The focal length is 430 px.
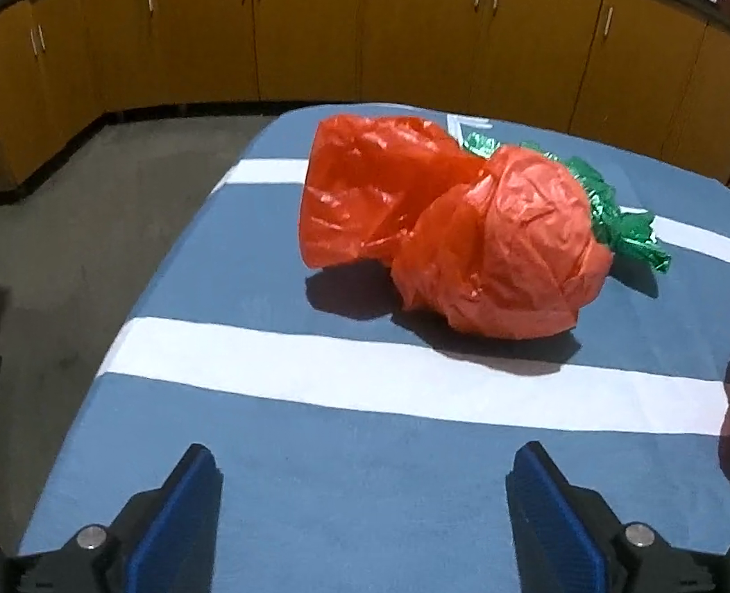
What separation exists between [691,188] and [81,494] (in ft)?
1.425

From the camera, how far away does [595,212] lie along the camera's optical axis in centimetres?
16.6

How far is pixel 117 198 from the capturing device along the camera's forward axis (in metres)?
1.158

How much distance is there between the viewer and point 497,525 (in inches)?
4.25

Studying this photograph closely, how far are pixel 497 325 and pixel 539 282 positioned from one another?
23 mm

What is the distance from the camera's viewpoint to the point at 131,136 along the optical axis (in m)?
1.474

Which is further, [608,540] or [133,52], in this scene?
[133,52]

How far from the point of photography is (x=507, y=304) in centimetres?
12.8

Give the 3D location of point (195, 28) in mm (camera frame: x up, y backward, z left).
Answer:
(979, -1225, 600)

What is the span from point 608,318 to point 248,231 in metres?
0.172

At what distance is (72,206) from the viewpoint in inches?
45.22

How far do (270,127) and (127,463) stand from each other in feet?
0.826

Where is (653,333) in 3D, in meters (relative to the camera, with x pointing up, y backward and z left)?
(-0.014, -0.162, -0.131)

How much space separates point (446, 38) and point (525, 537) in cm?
143.9

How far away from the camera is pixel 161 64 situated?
4.357 ft

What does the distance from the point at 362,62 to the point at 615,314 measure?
4.580ft

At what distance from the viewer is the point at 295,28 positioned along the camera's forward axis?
1225 mm

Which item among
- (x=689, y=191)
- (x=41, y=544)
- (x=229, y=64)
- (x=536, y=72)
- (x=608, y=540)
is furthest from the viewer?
(x=229, y=64)

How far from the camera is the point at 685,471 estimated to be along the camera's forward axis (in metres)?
0.115

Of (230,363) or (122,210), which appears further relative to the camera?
(122,210)

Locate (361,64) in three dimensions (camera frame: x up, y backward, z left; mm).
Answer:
(795, -1305, 14)

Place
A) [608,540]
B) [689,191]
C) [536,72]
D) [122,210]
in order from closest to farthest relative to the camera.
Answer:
[608,540] → [689,191] → [122,210] → [536,72]

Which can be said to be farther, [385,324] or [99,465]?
[385,324]
